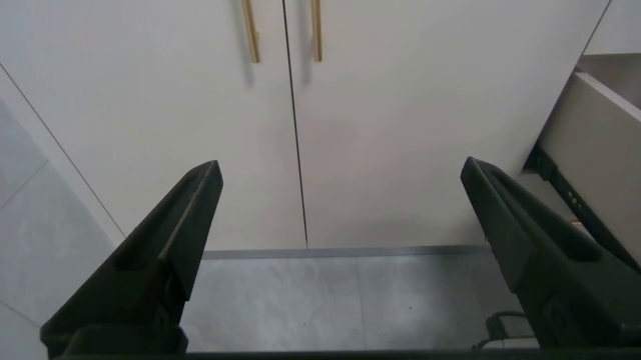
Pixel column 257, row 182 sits 57.7 cm from the camera.
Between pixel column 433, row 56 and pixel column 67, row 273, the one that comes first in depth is pixel column 433, row 56.
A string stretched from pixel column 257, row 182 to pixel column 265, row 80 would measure 19.4 cm.
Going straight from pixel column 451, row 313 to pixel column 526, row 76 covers 50.4 cm.
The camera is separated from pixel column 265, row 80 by 44.7 cm.
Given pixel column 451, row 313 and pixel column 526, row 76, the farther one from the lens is pixel column 451, row 313.
